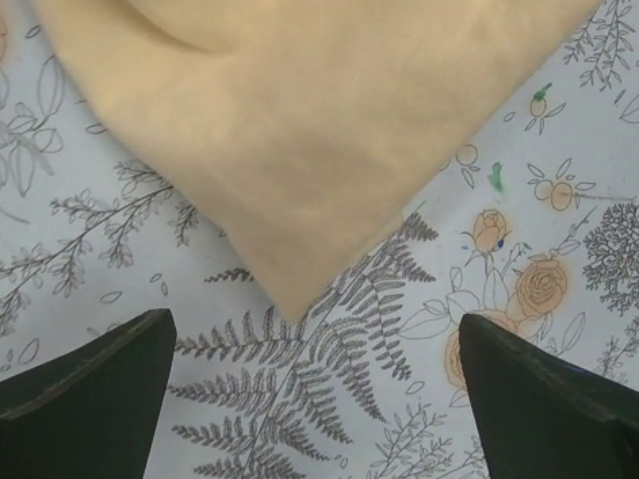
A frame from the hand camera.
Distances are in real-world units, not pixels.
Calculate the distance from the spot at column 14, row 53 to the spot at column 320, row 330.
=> About 6.0 inches, straight-line.
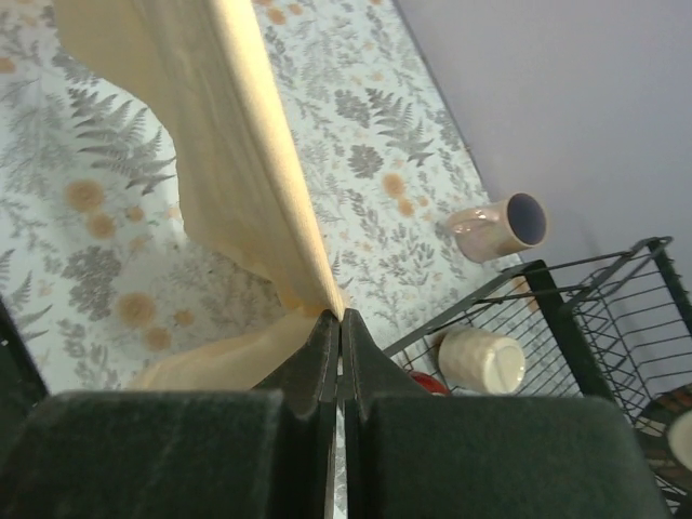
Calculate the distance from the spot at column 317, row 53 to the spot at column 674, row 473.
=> About 28.3 inches, straight-line.
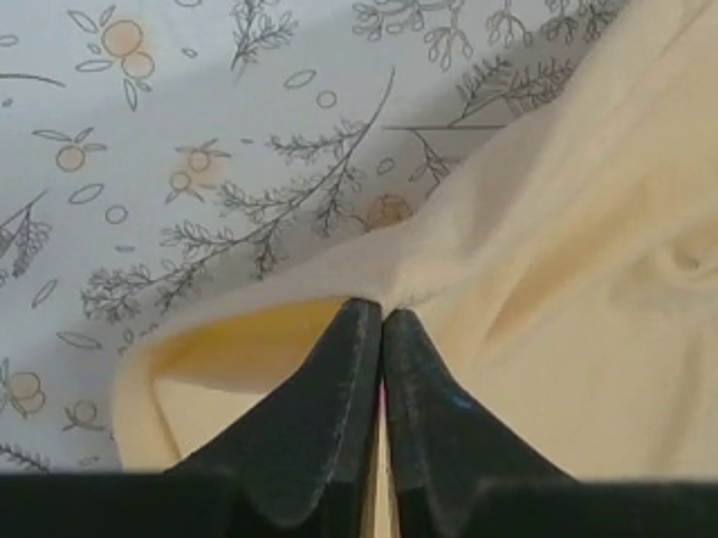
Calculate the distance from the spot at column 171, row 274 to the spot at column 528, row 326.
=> About 4.8 inches, straight-line.
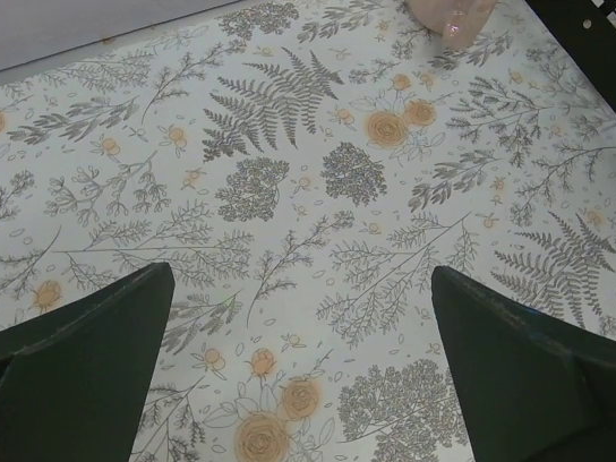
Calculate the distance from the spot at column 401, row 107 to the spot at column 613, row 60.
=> About 7.8 inches, straight-line.
